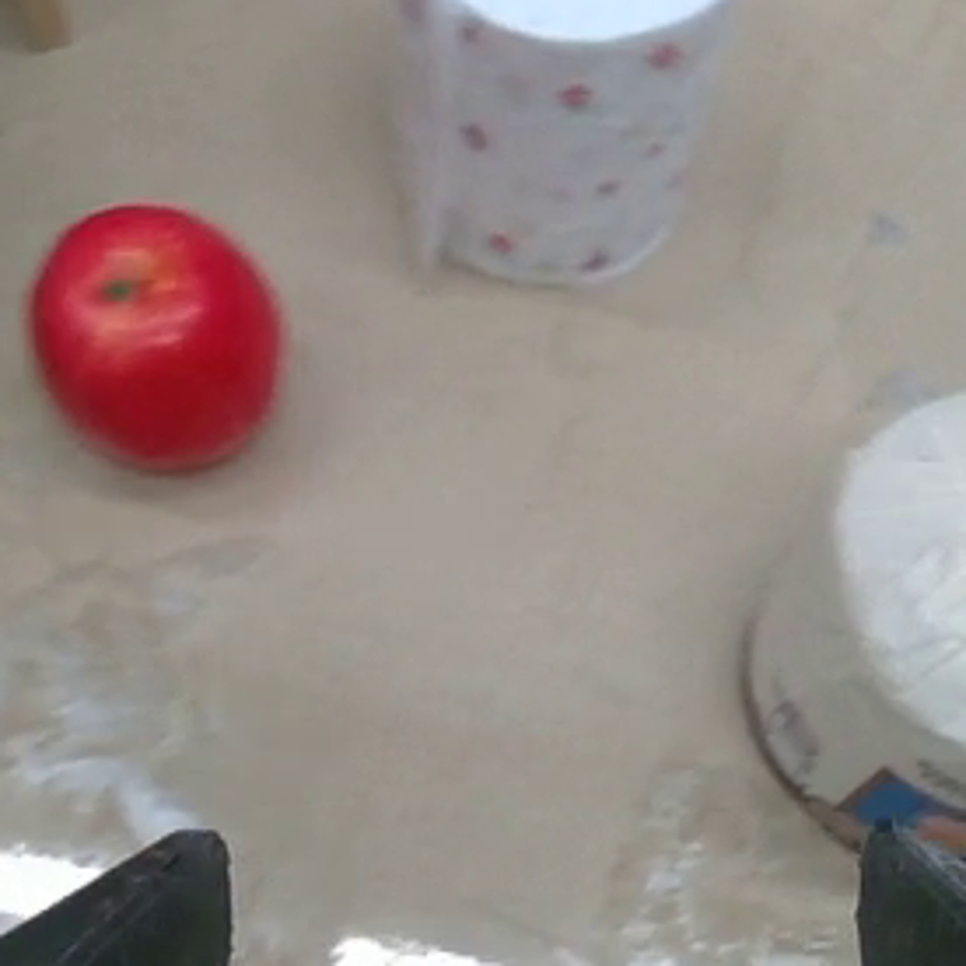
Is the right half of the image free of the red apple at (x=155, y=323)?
yes
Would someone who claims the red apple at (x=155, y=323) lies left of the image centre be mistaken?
no
